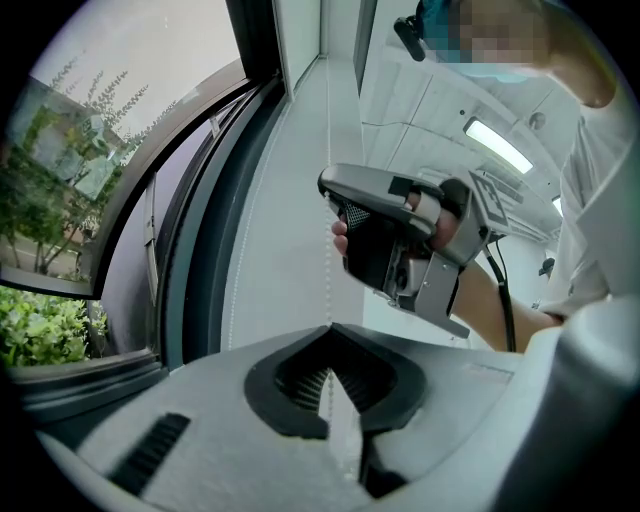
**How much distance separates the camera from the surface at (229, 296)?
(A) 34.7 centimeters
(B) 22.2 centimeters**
(B) 22.2 centimeters

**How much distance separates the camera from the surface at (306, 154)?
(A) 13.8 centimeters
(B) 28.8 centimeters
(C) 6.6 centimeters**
(B) 28.8 centimeters

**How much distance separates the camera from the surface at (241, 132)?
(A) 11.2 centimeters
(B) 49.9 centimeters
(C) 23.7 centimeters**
(C) 23.7 centimeters

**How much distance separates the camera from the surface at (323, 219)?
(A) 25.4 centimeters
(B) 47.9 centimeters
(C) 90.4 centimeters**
(A) 25.4 centimeters

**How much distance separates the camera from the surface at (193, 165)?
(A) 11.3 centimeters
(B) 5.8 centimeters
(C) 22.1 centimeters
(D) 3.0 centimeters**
(C) 22.1 centimeters

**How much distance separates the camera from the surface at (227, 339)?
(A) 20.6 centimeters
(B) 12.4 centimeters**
(A) 20.6 centimeters

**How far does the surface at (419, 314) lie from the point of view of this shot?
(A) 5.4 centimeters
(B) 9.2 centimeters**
(B) 9.2 centimeters

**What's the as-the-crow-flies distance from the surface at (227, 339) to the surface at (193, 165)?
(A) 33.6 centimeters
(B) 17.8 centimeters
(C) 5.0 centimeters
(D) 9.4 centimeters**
(A) 33.6 centimeters

